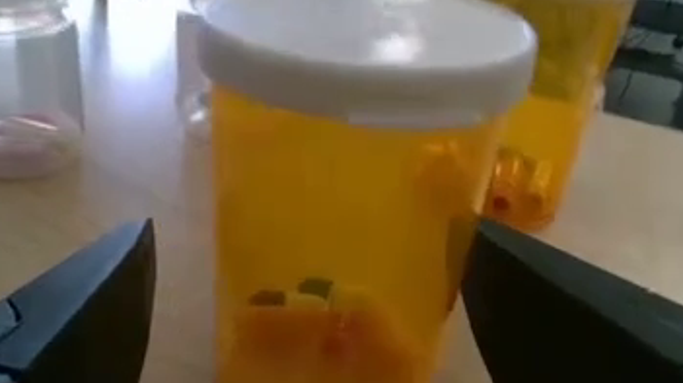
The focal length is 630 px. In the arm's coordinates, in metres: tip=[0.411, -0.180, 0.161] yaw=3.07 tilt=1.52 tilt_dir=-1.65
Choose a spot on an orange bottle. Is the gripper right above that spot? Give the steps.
Orange bottle: pixel (366, 201)
Going straight down, the gripper lands at: (316, 238)
Offset right in the picture ~ 0.003 m
Offset up in the picture ~ -0.026 m (as if seen from straight overhead; perspective puts the point's pixel above the landing spot)
Picture right, in the arm's axes = (cos(yaw), sin(yaw)) = (cos(3.07), sin(3.07)) = (-0.997, 0.072)
Picture up, in the arm's axes = (-sin(yaw), cos(yaw)) = (-0.072, -0.997)
Move = offset right * picture right + offset up * picture up = 0.003 * (-0.997, 0.072) + (-0.026) * (-0.072, -0.997) = (-0.001, 0.026) m
Target = tip + move = (0.411, -0.180) + (-0.001, 0.026) = (0.410, -0.154) m
Length of the move = sqrt((-0.001)**2 + 0.026**2) = 0.026 m
Lined up (within 0.02 m)? 0.026 >= 0.02, so no
